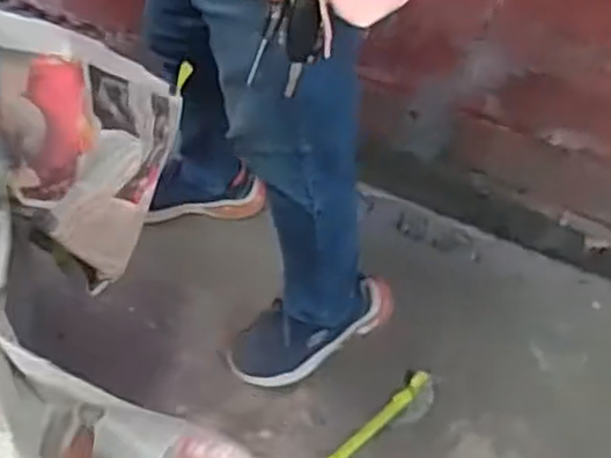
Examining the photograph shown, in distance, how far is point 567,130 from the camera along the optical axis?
182.4cm

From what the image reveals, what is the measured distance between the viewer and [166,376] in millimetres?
1479

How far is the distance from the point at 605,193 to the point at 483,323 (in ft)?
1.726

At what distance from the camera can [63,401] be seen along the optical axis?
0.662 meters

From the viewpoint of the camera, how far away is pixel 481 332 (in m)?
1.655

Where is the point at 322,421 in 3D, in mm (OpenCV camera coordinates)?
(25, 334, 1430)

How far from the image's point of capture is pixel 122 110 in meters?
0.639

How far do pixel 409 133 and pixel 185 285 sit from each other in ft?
2.274

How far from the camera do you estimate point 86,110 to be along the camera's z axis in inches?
22.63

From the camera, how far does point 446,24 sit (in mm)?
1697

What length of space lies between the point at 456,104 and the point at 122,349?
0.922m

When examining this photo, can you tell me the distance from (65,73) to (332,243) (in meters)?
0.734

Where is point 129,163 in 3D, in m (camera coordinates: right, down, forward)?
(-0.155, -0.057, 0.693)

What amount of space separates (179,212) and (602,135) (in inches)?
36.38

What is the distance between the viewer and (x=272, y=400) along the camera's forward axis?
4.808 feet

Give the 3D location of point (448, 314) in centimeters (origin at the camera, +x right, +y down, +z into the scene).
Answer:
(28.4, 17.1, 168.3)

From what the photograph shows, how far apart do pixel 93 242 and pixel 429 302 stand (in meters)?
1.062

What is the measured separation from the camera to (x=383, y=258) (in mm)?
1752
